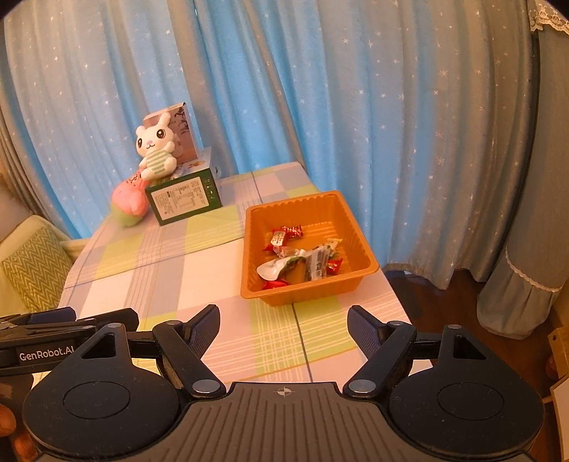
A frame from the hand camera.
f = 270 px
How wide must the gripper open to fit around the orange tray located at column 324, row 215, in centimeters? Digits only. 21.6
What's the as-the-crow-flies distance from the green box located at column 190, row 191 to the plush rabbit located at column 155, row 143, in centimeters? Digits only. 18.1
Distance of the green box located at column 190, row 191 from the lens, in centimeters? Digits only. 72.0
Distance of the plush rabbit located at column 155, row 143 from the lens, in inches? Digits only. 25.9
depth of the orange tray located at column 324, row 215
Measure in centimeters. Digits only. 61.3
